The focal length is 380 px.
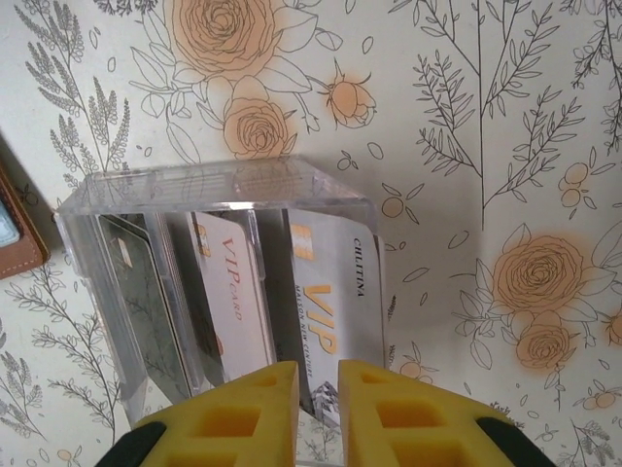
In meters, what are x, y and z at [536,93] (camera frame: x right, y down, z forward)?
(0.087, -0.054, 0.147)

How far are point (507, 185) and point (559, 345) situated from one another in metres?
0.092

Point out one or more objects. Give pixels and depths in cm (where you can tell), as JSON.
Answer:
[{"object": "credit cards", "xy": [335, 293], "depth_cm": 11.4}, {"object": "clear tray", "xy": [214, 180]}, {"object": "dark card", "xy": [146, 293], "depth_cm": 14.1}]

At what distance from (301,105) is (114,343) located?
118 millimetres

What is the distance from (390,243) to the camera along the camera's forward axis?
0.170m

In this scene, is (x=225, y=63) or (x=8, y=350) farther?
(x=8, y=350)

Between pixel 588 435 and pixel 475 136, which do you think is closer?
pixel 475 136

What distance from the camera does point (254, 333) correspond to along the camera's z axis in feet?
0.410

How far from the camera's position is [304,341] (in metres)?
0.133

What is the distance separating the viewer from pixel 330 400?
0.135 meters

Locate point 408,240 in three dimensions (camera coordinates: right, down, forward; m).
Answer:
(0.042, 0.003, 0.170)

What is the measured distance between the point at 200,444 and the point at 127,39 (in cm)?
14.6

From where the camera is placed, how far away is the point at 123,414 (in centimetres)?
21.1

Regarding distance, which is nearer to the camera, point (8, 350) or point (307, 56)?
point (307, 56)

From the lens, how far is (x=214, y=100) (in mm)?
150

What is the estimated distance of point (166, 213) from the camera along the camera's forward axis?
129 millimetres

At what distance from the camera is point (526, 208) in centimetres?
16.3

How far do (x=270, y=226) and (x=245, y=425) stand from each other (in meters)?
0.060
